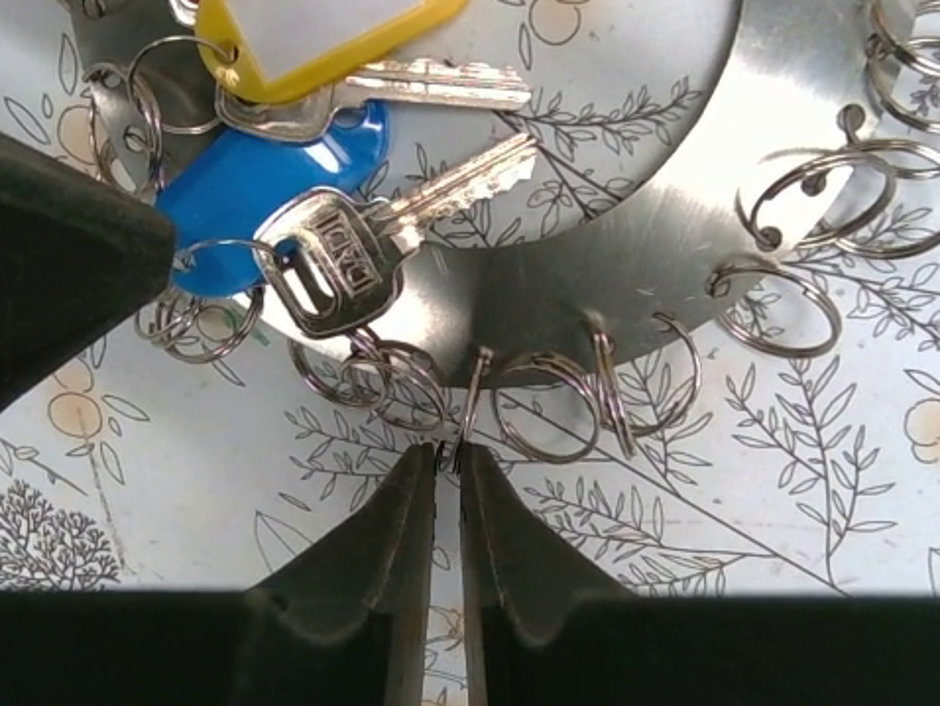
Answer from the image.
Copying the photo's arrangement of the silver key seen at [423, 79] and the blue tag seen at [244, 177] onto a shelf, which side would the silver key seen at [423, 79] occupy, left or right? right
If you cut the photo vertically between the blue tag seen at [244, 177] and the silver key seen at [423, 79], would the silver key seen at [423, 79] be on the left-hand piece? no
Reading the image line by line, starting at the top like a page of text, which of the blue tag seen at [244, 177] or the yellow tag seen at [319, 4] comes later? the blue tag
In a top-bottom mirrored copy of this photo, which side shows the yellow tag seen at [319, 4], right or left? left
